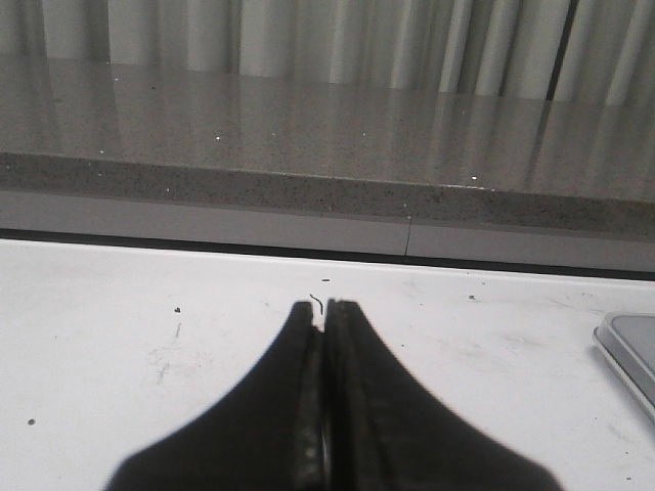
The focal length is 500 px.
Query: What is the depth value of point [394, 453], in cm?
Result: 6.2 centimeters
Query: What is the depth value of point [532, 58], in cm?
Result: 108.4 centimeters
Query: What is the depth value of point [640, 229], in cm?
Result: 53.2 centimeters
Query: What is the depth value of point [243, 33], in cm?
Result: 107.7 centimeters
